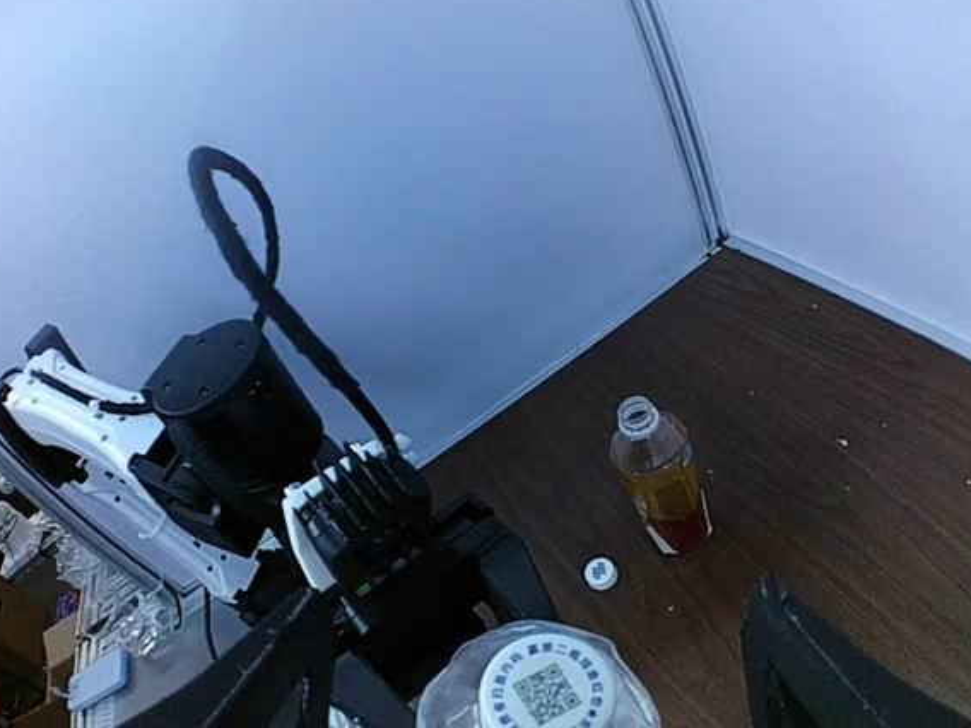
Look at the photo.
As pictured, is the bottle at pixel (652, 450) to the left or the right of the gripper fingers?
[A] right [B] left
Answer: A
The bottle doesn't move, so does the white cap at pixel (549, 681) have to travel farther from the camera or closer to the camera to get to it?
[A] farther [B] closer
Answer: A
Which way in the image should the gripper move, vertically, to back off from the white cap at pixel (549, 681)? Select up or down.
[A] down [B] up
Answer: B
